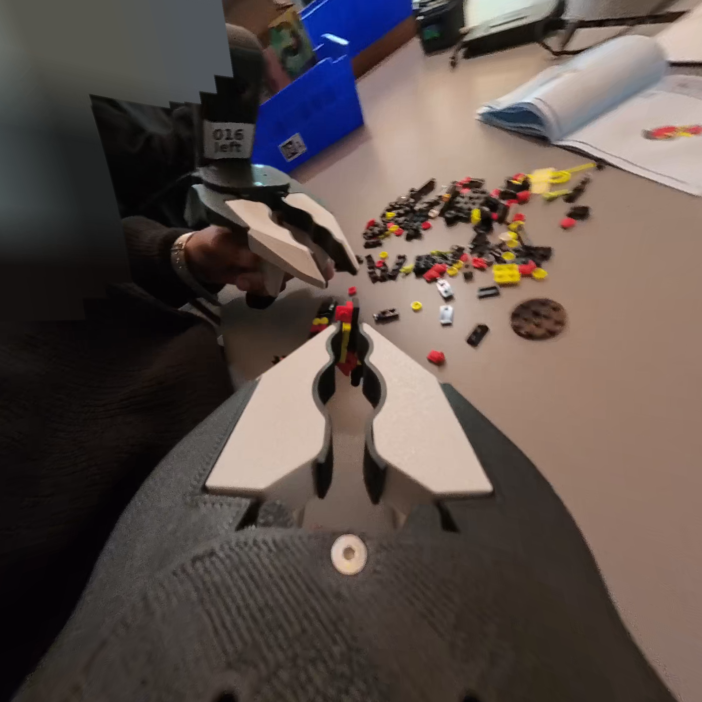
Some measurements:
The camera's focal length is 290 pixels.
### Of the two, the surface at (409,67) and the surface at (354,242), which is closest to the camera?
surface at (354,242)

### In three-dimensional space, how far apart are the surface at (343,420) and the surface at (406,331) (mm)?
87

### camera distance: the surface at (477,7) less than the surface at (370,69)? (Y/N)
Y.

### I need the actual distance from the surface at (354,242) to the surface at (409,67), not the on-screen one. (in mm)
498

